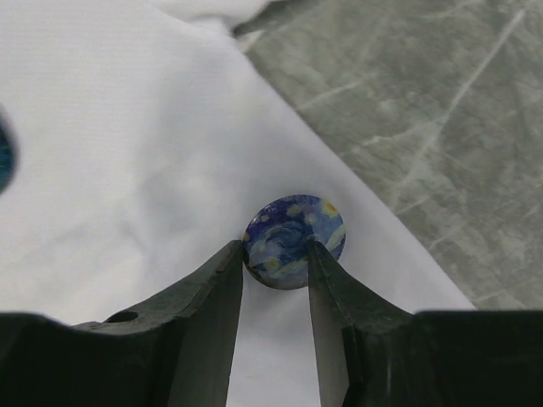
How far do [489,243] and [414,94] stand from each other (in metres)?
0.084

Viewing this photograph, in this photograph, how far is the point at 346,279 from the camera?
99 mm

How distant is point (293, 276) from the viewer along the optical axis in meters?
0.153

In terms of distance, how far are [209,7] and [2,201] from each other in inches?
3.95

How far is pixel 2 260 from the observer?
0.142 m

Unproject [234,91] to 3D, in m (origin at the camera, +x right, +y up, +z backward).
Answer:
(-0.013, 0.041, -0.135)

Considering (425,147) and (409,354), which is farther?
(425,147)

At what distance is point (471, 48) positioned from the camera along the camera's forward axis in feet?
0.470

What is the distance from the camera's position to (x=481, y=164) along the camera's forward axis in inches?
6.27

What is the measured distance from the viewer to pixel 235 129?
0.458 ft

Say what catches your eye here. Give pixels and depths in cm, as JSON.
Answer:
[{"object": "cloth", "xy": [119, 122], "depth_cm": 13.3}]

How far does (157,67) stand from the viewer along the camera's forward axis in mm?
129

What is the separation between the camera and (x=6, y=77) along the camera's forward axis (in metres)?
0.124

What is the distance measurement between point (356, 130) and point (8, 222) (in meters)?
0.135

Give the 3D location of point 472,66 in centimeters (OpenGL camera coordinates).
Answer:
(8.1, 5.6, -14.6)

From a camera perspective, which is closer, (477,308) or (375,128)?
(375,128)

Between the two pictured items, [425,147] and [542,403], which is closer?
[542,403]

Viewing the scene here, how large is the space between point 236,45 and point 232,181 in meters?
0.049
